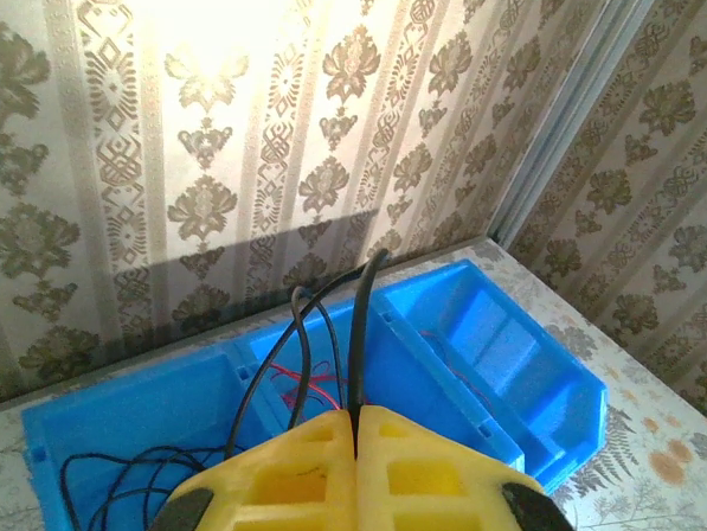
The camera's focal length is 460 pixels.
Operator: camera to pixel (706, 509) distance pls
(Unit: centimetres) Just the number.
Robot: 51.1
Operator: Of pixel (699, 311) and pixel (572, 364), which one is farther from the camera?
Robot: pixel (699, 311)
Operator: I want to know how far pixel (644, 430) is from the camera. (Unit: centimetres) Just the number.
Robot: 57.3
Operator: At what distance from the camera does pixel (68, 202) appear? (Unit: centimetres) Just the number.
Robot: 35.4
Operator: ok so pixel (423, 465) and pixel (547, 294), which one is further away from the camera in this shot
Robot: pixel (547, 294)
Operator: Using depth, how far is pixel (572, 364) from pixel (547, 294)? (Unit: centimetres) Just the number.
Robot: 28.7
